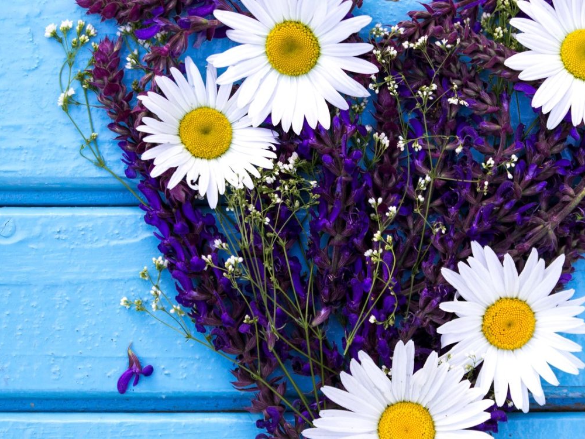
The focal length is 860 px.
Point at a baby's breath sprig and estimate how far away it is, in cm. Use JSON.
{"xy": [85, 90], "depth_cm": 28.4}
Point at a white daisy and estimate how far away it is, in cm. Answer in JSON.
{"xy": [513, 323], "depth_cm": 26.6}
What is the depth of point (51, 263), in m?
0.294
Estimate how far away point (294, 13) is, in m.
0.266
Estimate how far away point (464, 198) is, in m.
0.271
